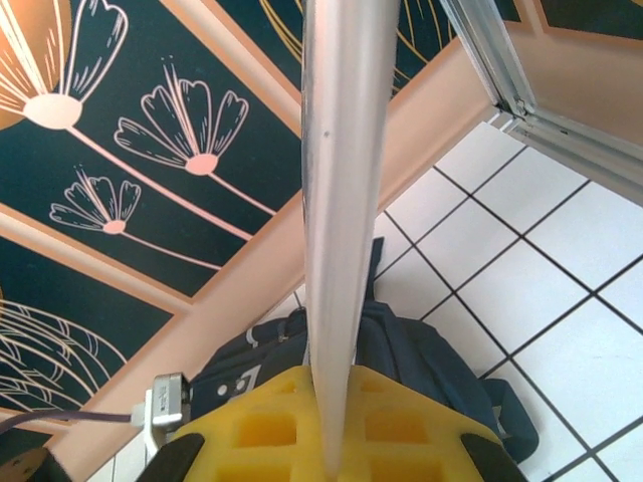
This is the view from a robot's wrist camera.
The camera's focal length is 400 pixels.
how far away is the flat whitish packet at (337, 152) from the camera in this shot
Report lengths in m. Just the number.

0.050

Which has more distance from the camera: point (526, 455) or point (551, 158)?

point (551, 158)

Based on this photo, what's the distance between the flat whitish packet at (337, 152) and point (425, 429) (m)? Just the number.

0.047

point (123, 253) further from lens than point (279, 48)

Yes

Say the depth of point (234, 396). Report lengths in m. Just the number.

0.506

